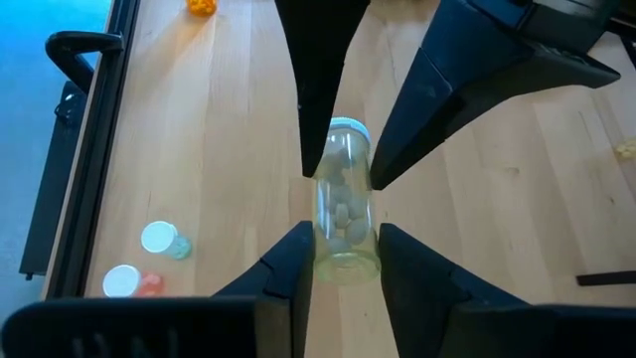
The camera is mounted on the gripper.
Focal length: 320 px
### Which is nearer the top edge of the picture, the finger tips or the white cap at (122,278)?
the finger tips

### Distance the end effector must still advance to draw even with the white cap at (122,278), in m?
about 0.133 metres

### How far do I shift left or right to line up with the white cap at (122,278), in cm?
18.2 centimetres to the left

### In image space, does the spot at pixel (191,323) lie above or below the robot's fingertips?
below

